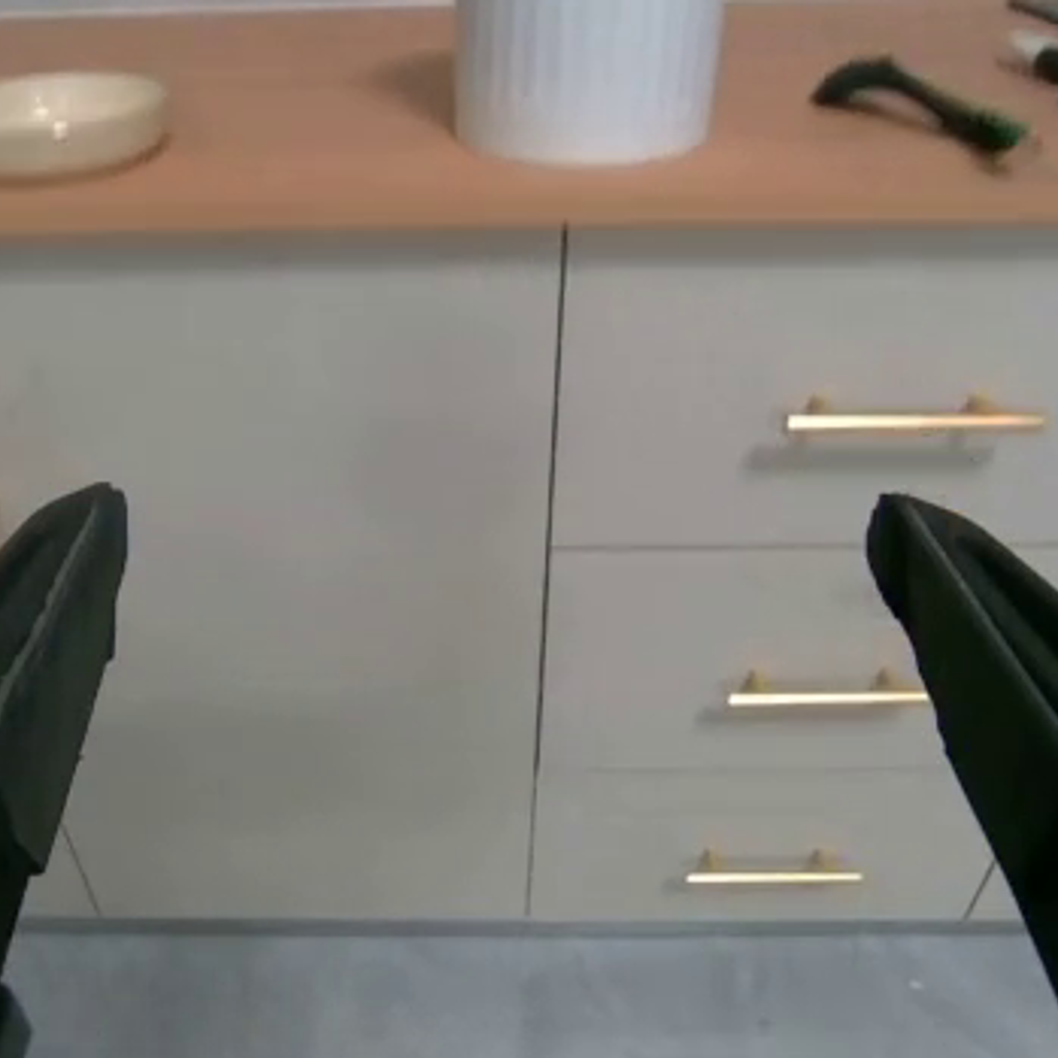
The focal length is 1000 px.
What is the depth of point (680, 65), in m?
0.48
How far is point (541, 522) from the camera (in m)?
0.61
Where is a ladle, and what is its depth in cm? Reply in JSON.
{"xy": [923, 101], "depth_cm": 54.7}
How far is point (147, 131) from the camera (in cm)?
51.8
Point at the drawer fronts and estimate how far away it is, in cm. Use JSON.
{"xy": [917, 416], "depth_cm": 55.9}
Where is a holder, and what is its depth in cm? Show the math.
Pixel: (589, 77)
Endpoints: (456, 83), (713, 83)
Span in the image = 713 - 456 = 257 px
True span ≈ 13.1 cm
Distance from the camera = focal length · true span / span in the image = 1000 · 13.1 / 257 = 51.0 cm
